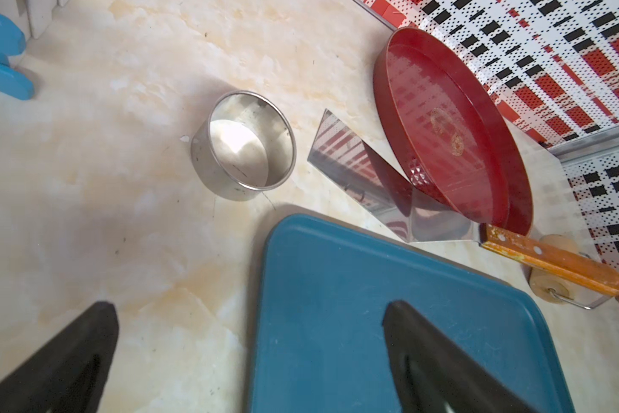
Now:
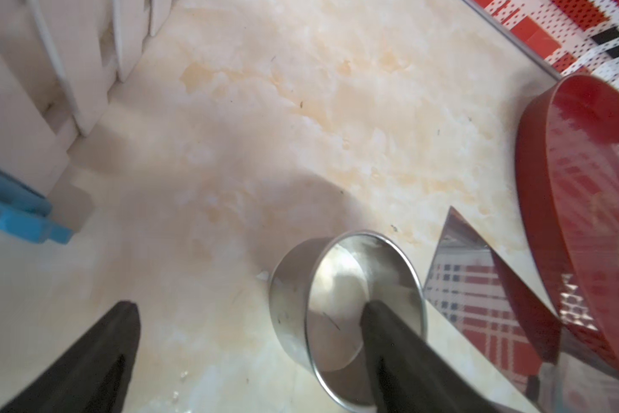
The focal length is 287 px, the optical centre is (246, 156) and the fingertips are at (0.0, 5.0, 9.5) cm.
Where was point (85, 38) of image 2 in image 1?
out of view
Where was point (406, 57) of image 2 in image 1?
[285, 12]
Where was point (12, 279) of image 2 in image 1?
out of view
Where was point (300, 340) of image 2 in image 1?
[211, 162]
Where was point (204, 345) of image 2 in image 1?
[143, 177]
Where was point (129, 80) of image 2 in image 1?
[67, 6]
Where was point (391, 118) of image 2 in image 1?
[276, 49]
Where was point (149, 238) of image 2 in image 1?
[92, 107]
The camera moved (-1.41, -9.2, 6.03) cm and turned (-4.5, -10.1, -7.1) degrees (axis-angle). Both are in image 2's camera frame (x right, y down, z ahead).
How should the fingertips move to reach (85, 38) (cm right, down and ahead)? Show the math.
Match in image 1: out of view, so can't triangulate
Estimated depth: about 9.1 cm
Right of the camera: about -5.1 cm
Down from the camera: about -3.5 cm
From the fingertips = (right, down, depth) - fingertips = (-5.1, -3.5, 9.1) - (0.0, 5.0, 9.5) = (-5.1, -8.5, -0.4) cm
Would closing now pinch that exact spot? no
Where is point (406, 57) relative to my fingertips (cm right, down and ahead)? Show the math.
Match in image 1: (285, 12)
Lens distortion: small, but non-square pixels can throw off triangulation
Estimated depth: about 24.6 cm
Right of the camera: about 13.7 cm
Down from the camera: about -7.9 cm
From the fingertips = (right, down, depth) - fingertips = (13.7, -7.9, 24.6) - (0.0, 5.0, 9.5) = (13.7, -12.9, 15.1) cm
Would closing now pinch that exact spot? no
